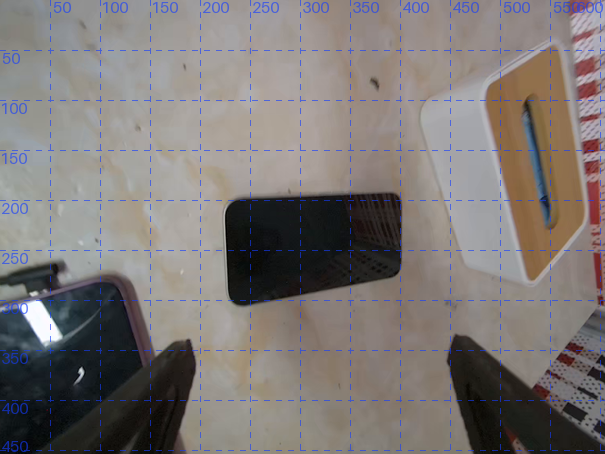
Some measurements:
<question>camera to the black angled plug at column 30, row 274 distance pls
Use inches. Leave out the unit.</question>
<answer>5.5</answer>
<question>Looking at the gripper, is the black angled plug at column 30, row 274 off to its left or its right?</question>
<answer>left</answer>
